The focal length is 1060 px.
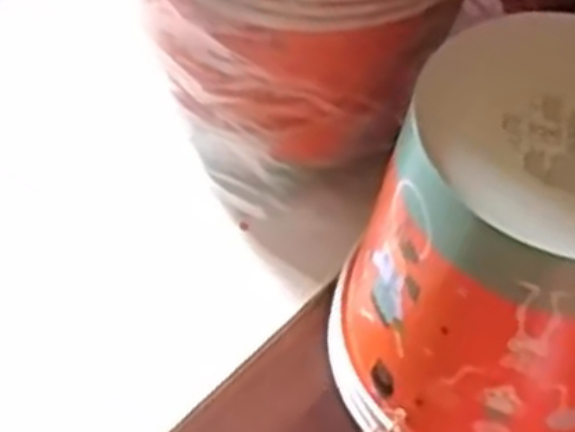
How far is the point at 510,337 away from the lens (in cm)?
39.6

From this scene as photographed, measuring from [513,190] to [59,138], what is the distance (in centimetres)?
41.5

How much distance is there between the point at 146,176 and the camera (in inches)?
30.09

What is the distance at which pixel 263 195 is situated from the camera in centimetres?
54.2

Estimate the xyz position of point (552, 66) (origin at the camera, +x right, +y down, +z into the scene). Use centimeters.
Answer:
(11.1, -6.2, 43.5)

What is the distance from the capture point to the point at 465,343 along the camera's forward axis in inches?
16.21

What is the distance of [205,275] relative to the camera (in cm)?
79.5

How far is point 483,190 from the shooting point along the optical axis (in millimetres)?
378

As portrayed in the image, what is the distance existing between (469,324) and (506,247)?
1.64 inches

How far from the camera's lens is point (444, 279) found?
402 millimetres

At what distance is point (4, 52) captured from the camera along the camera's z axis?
678 mm

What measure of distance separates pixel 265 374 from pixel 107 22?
12.33 inches

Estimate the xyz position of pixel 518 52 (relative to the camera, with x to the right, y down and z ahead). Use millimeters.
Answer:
(97, -68, 437)

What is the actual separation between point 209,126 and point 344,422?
6.13 inches

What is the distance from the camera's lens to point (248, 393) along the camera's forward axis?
0.504 metres

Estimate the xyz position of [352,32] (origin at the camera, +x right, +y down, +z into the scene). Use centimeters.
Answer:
(3.0, -8.3, 47.8)
